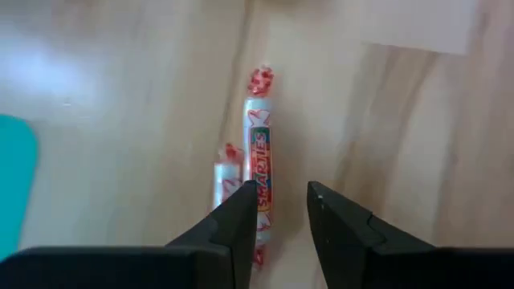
[request] The candy stick at (259, 173) left of the gripper? Write 1 for yes and 0 for no.
[reply] 1
[request] vertical gripper-frame offset to the candy stick at (259, 173)?
[reply] 0.2 inches up
[request] The candy stick at (259, 173): how far in front of the fingers, along the direction the hand points?
[reply] 0.3 inches
